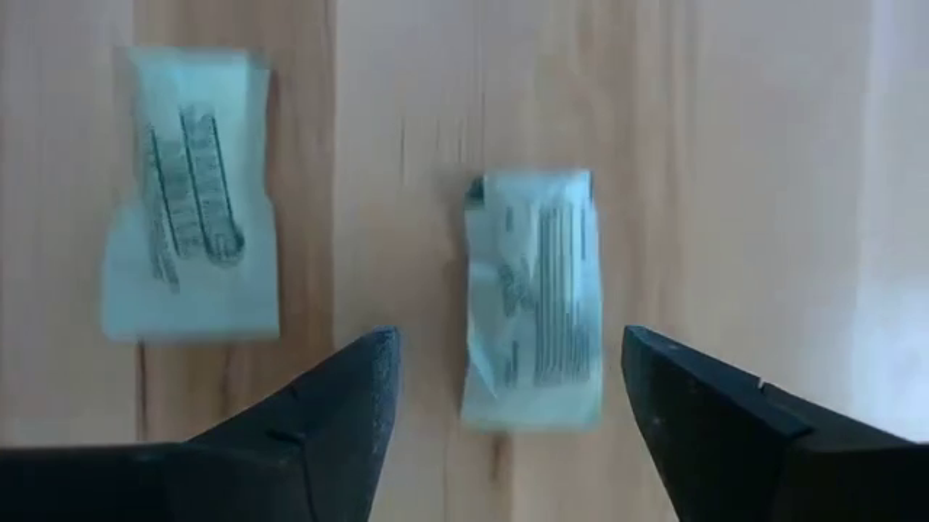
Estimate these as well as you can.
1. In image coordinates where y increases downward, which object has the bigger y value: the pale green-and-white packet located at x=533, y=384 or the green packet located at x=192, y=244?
the pale green-and-white packet
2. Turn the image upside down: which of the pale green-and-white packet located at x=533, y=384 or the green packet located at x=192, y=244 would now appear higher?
the pale green-and-white packet
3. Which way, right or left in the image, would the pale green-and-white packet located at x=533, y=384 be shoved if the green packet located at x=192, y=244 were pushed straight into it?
right
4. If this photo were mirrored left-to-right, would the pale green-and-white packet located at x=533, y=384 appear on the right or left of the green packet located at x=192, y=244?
left
